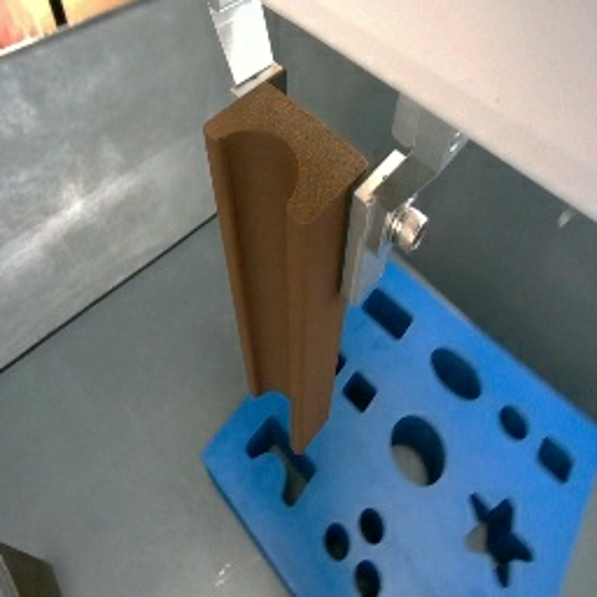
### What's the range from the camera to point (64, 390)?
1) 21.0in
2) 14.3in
2

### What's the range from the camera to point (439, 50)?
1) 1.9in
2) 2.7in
2

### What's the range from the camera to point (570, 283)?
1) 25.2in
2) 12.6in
2

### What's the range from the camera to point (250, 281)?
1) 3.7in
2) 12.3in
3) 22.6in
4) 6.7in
4

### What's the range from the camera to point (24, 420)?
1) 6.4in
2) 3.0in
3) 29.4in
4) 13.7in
4

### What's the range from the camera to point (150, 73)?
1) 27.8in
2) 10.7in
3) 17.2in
3

